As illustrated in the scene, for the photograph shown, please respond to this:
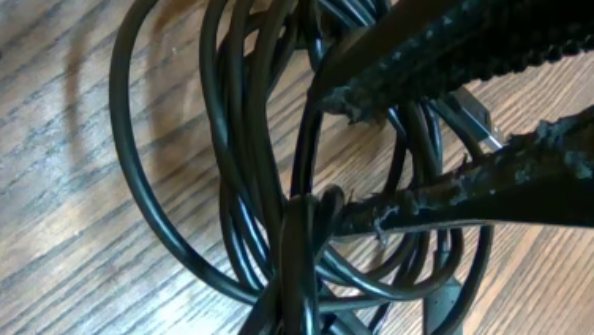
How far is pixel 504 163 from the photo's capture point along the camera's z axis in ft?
0.261

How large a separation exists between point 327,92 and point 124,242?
87 millimetres

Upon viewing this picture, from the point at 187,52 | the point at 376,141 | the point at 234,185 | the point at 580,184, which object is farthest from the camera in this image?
the point at 376,141

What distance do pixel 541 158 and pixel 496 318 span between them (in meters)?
0.222

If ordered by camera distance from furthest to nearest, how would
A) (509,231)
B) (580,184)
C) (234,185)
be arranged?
(509,231)
(234,185)
(580,184)

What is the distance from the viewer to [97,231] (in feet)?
0.511

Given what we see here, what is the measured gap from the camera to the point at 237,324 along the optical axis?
0.608 feet

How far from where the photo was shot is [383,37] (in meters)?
0.099

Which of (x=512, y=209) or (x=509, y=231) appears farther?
(x=509, y=231)

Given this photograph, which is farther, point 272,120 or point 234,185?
point 272,120

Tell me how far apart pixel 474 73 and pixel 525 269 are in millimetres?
200

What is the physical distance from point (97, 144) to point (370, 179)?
0.105 m

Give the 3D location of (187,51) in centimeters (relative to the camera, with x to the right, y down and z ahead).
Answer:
(-3.4, -3.6, 16.3)

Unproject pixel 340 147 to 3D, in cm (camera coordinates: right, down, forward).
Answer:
(1.7, -0.7, 19.9)

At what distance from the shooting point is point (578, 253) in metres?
0.303

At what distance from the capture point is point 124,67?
0.484ft

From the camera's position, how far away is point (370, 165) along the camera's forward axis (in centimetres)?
20.8

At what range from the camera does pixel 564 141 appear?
0.238ft

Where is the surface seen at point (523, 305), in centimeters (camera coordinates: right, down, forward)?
(12.8, 7.8, 27.9)

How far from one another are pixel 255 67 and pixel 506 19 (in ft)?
0.198

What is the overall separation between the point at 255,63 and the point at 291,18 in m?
0.027

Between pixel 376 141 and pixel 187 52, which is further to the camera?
pixel 376 141

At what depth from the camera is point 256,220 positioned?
0.461ft
